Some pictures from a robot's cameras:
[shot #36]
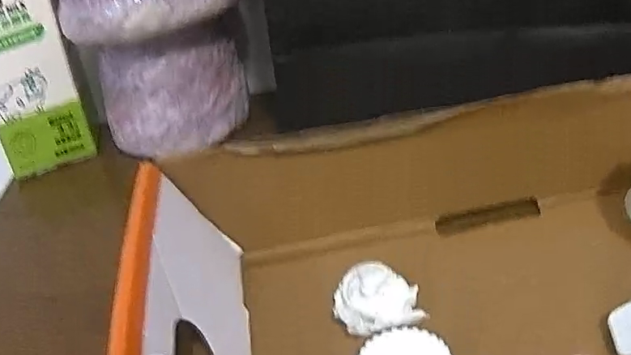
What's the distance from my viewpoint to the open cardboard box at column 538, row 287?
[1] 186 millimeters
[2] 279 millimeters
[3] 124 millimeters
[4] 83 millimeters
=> [2] 279 millimeters
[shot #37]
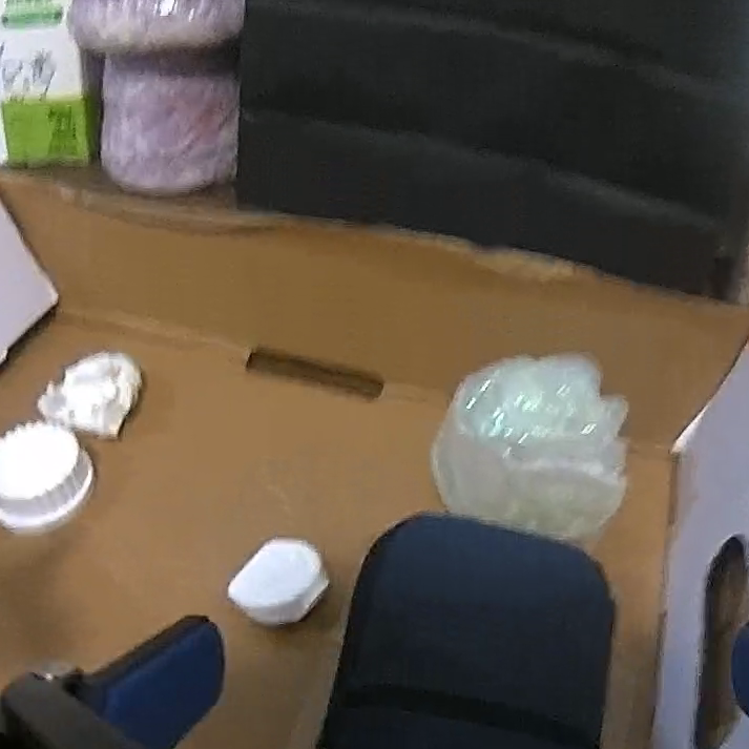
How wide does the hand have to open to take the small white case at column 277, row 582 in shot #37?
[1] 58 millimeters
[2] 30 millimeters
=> [2] 30 millimeters
